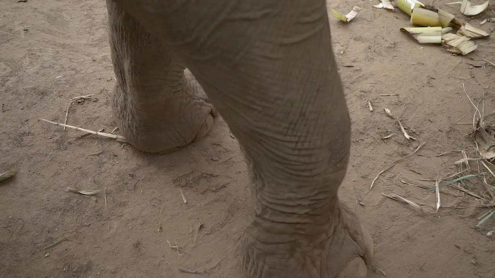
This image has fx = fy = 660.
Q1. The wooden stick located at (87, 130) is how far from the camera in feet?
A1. The depth is 8 feet.

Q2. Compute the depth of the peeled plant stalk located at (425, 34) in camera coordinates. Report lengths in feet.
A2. It's 9 feet away.

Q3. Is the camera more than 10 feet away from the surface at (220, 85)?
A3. No

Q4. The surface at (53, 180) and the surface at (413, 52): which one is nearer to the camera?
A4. Looks like the surface at (53, 180).

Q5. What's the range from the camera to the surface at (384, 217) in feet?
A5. Depth: 7 feet.

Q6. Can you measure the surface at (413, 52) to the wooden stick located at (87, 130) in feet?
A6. roughly 4 feet

